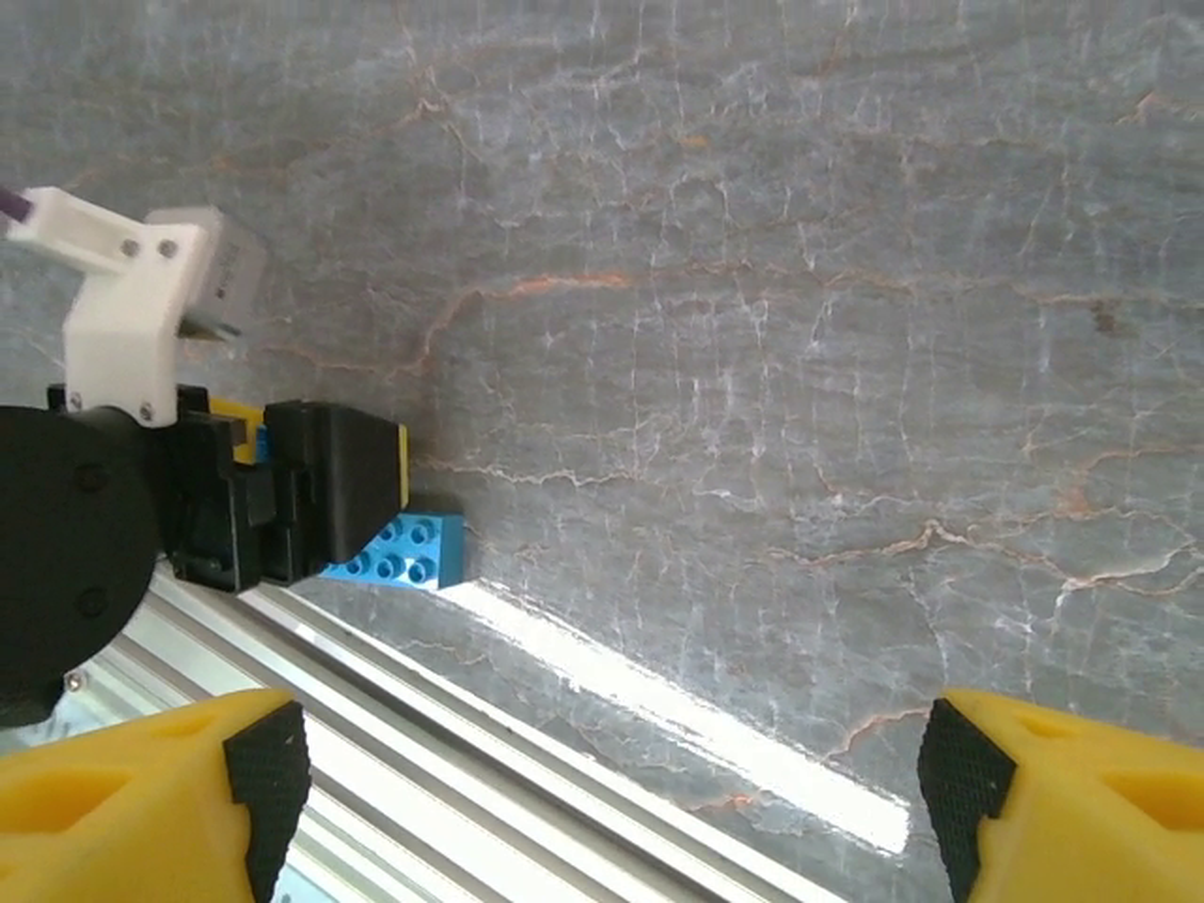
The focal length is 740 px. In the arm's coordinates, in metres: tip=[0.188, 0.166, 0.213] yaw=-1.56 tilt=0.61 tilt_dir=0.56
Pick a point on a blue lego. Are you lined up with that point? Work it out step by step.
Blue lego: pixel (416, 554)
Going straight down, the gripper lands at: (791, 564)
Offset right in the picture ≈ -0.155 m
Offset up in the picture ≈ 0.002 m
Picture right, in the arm's axes = (cos(yaw), sin(yaw)) = (cos(-1.56), sin(-1.56)) = (0.011, -1.000)
Picture up, in the arm's axes = (-sin(yaw), cos(yaw)) = (1.000, 0.011)
Move = offset right · picture right + offset up · picture up = -0.155 · (0.011, -1.000) + 0.002 · (1.000, 0.011) = (0.000, 0.155) m
New position = tip + move = (0.188, 0.166) + (0.000, 0.155) = (0.188, 0.321) m
Length of the move = √(0.000² + 0.155²) = 0.155 m
Lined up (within 0.02 m)? 0.155 ≥ 0.02, so no
